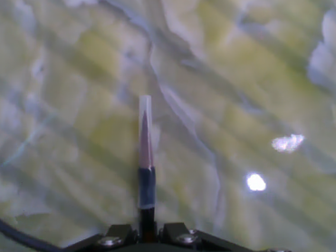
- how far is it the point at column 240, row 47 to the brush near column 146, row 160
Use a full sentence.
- In the real scene, the point at column 240, row 47 and the brush near column 146, row 160 are separated by 9.3 cm, point to point.
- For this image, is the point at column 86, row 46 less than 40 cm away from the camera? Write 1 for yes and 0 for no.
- 1
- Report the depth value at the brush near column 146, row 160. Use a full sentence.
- The depth of the brush near column 146, row 160 is 25.7 cm.
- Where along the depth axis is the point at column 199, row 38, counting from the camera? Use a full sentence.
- The estimated depth of the point at column 199, row 38 from the camera is 25.4 cm.
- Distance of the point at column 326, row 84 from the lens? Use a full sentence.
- As far as I can tell, the point at column 326, row 84 is 26.7 cm from the camera.
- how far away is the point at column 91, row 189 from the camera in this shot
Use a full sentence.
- The camera sees the point at column 91, row 189 at a depth of 25.7 cm.
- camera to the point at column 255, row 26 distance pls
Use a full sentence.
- The point at column 255, row 26 lies at roughly 25.7 cm from the camera.
